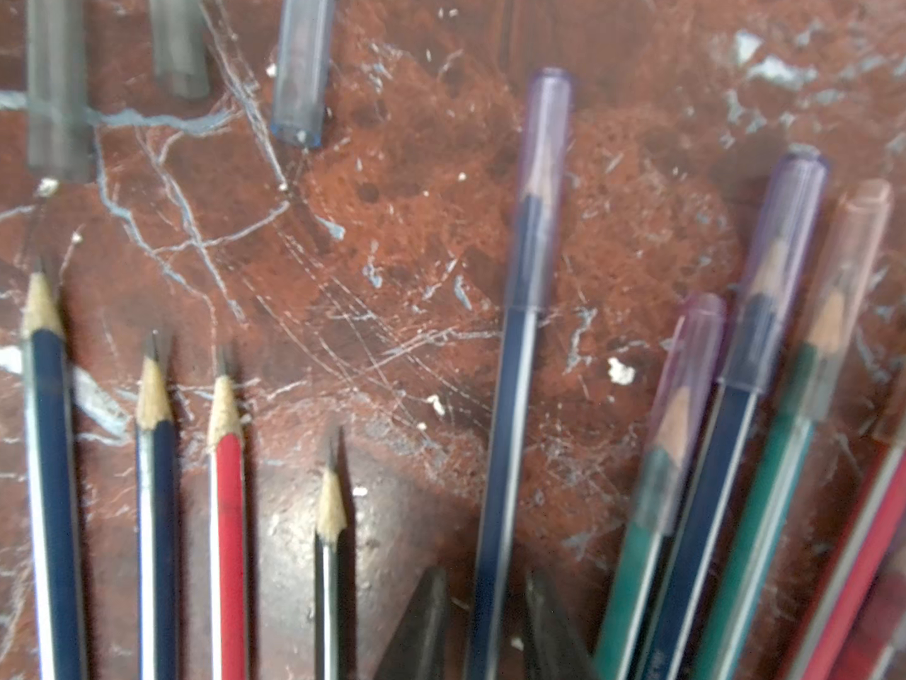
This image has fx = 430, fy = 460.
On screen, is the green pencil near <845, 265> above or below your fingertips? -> above
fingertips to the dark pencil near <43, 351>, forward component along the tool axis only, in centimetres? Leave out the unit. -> 1.9
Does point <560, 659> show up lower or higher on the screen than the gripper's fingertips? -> lower
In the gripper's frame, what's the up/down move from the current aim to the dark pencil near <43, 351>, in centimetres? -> up by 4.5
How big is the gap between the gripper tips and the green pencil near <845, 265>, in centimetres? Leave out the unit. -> 10.0
